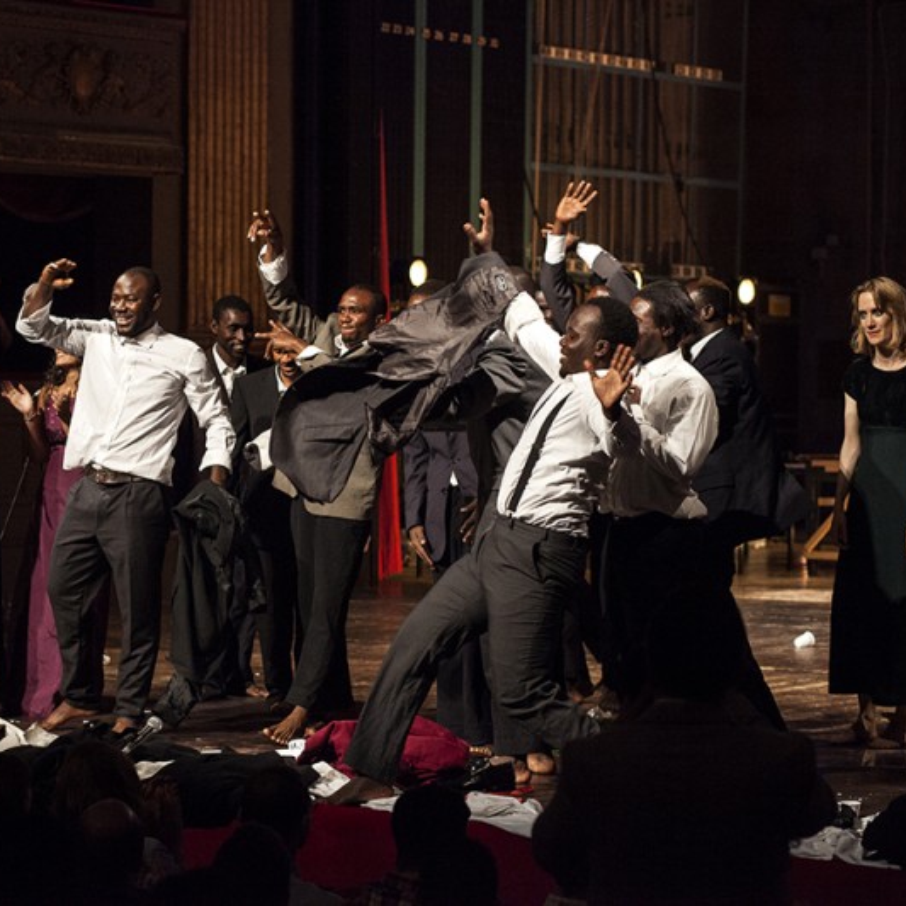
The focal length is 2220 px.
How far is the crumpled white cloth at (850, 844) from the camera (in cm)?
602.7
